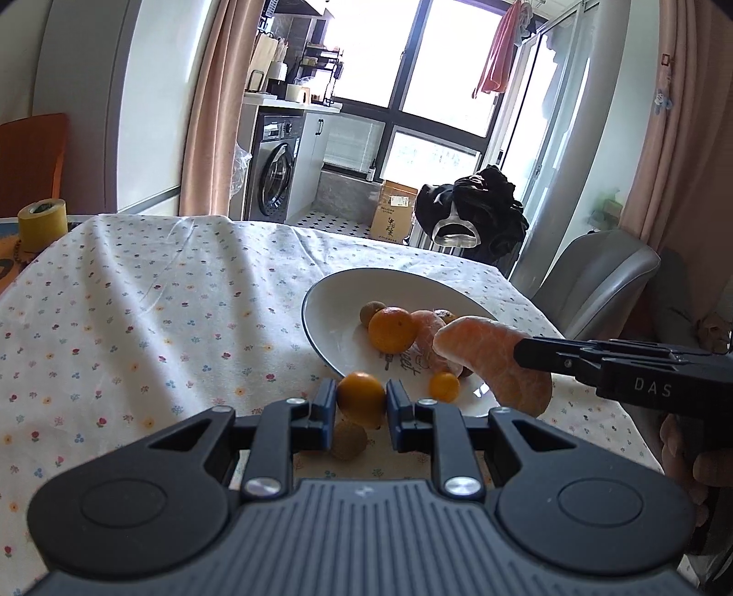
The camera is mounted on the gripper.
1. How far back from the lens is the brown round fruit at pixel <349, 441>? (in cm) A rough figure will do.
The camera is separated from the brown round fruit at pixel <349, 441> by 21 cm.
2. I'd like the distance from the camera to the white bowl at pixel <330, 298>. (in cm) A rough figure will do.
Seen from the camera, the white bowl at pixel <330, 298> lies at a depth of 32 cm.
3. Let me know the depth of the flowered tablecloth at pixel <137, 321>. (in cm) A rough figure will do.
The flowered tablecloth at pixel <137, 321> is at a depth of 24 cm.
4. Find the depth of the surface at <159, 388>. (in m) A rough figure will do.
The surface at <159, 388> sits 0.20 m from the camera.
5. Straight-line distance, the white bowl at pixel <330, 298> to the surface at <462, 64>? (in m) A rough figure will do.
The vector from the white bowl at pixel <330, 298> to the surface at <462, 64> has a length of 2.76 m.
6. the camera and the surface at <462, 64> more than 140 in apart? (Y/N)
N.
